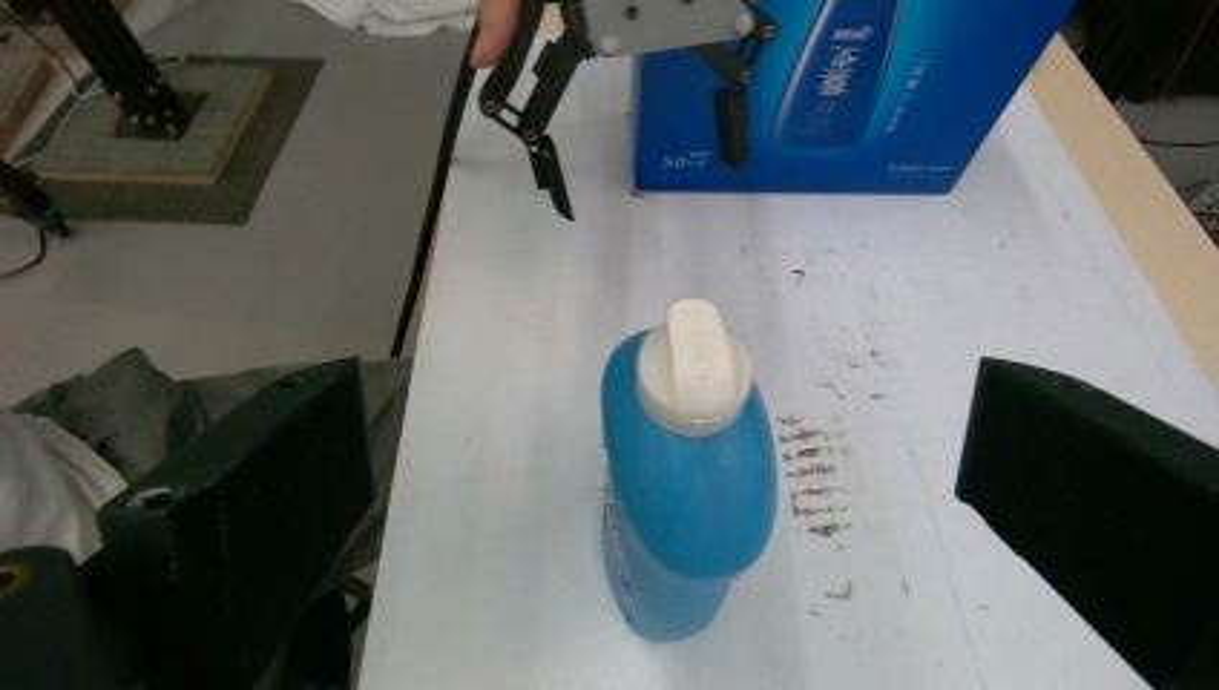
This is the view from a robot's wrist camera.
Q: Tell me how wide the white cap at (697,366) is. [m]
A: About 0.033 meters
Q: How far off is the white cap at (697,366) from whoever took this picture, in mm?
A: About 167 millimeters
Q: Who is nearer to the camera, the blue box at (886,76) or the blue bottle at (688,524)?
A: The blue bottle
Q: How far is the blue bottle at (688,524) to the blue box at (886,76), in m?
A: About 0.345 meters
